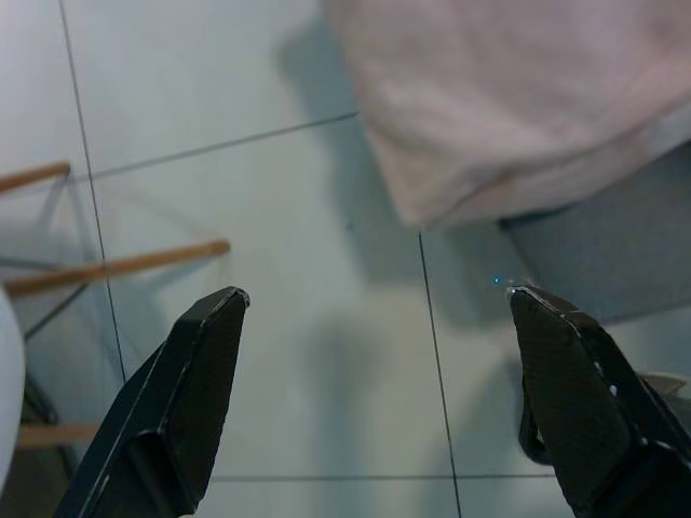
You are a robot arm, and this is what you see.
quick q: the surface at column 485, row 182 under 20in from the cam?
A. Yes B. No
A
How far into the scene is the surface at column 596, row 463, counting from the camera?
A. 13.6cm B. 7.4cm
B
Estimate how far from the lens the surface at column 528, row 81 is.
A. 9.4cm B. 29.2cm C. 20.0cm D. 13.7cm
C
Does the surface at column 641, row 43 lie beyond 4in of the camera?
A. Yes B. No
A
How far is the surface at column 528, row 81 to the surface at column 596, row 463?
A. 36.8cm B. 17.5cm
B
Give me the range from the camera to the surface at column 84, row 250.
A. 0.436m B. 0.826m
B
